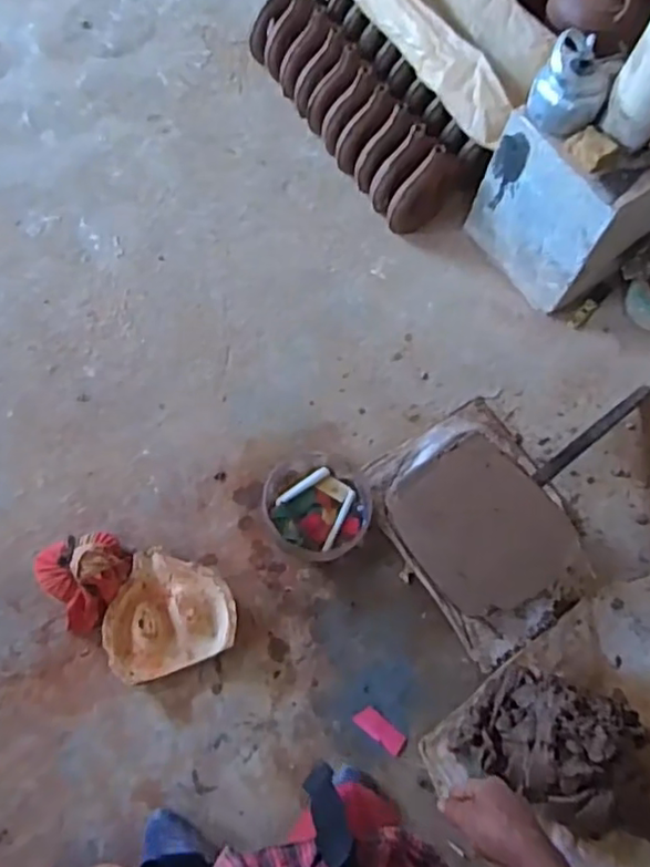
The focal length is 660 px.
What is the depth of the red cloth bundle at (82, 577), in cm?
145.4
